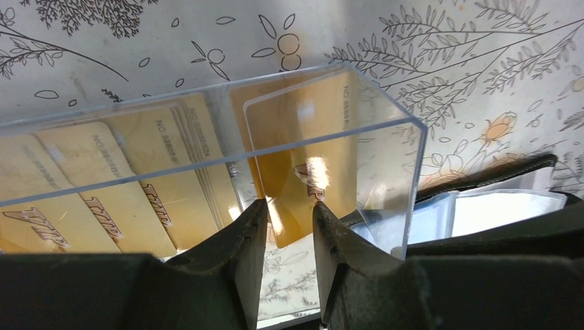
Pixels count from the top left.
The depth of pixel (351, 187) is 18cm.
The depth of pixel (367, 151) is 17cm.
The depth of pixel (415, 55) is 14cm.
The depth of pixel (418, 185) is 19cm.
